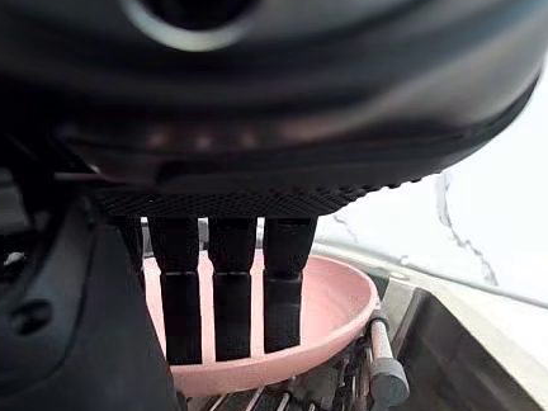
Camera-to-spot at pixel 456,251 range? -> about 49.7 cm
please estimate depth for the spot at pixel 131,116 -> about 5.4 cm
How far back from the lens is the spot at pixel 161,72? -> about 5.1 cm
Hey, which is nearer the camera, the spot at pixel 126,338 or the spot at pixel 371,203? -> the spot at pixel 126,338
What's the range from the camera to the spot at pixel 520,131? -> about 46.9 cm
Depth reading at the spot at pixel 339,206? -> about 9.2 cm
